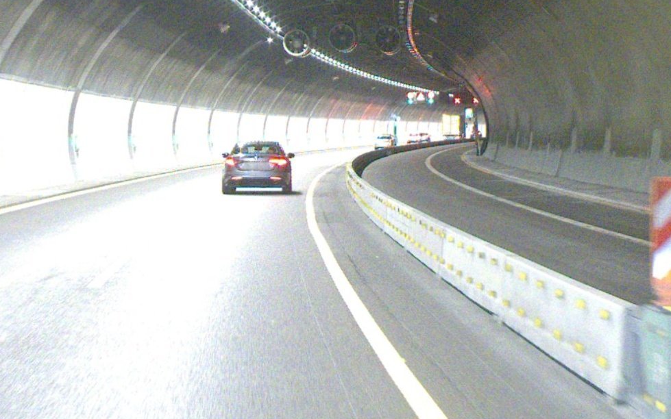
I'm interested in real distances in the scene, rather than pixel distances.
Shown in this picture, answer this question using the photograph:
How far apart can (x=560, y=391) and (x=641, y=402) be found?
1207 mm

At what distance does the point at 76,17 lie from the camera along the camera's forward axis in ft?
209

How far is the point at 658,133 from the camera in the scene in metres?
62.3

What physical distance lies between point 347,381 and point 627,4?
4556 centimetres

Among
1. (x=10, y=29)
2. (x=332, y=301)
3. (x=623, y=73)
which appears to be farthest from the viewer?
(x=623, y=73)

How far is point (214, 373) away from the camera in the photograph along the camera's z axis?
15.3 metres

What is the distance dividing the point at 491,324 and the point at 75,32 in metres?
47.5

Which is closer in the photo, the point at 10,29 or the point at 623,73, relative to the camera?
the point at 10,29

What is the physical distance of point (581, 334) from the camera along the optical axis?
51.1 feet

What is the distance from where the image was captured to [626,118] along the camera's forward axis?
6918 cm

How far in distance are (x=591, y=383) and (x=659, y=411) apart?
6.54ft

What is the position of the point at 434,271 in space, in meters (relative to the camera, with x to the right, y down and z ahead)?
(1.12, 0.69, 26.53)

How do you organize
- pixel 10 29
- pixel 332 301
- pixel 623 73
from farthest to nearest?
pixel 623 73 > pixel 10 29 > pixel 332 301

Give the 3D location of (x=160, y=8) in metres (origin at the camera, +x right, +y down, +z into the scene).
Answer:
(-5.92, -6.78, 79.46)

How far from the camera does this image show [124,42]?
7847cm

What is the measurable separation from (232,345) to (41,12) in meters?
40.7

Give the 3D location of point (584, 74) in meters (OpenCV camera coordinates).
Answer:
(8.25, -4.47, 78.29)

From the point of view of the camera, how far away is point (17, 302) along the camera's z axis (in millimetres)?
21315

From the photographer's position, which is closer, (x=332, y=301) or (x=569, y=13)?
(x=332, y=301)

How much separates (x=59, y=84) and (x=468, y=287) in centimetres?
4562

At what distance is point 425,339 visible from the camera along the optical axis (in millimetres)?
17830

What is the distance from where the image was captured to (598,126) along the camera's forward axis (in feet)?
253
